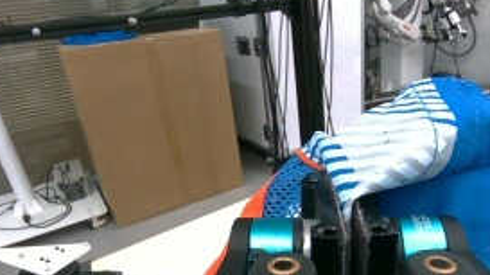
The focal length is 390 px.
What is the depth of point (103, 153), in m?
1.886
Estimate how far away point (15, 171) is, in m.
1.931
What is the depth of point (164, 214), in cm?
216.3
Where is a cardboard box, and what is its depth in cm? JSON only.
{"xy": [148, 115], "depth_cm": 192.1}
